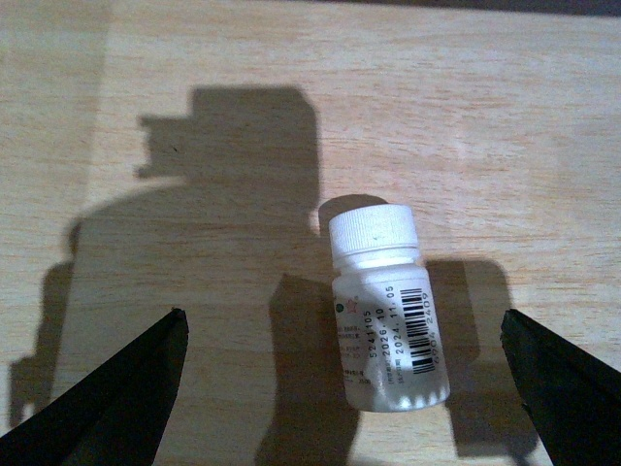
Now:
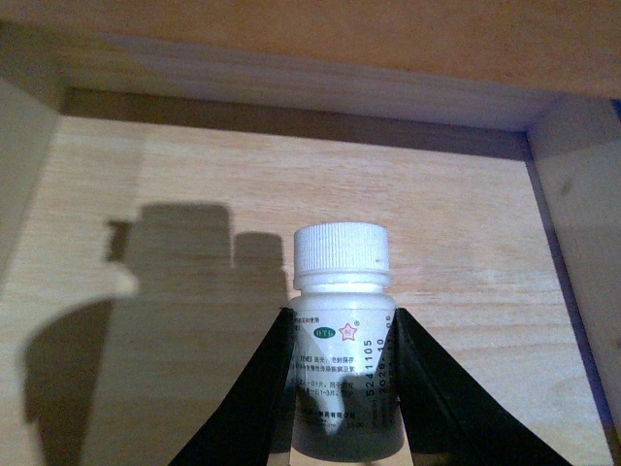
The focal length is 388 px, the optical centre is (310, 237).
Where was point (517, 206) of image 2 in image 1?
out of view
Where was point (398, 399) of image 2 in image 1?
on the gripper
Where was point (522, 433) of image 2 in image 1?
on the gripper
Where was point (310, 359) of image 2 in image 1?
moved
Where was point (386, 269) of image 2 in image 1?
moved
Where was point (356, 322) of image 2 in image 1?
moved
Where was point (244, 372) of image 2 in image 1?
on the gripper
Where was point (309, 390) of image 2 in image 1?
moved
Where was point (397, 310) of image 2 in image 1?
on the gripper
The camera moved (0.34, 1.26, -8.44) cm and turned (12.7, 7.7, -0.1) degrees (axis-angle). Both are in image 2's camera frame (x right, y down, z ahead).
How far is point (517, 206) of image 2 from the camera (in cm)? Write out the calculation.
In image 1: out of view, so can't triangulate
Estimated depth ≈ 25.5 cm
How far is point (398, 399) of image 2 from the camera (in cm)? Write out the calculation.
In image 1: it moves with the camera, so can't triangulate
Estimated depth ≈ 9.2 cm
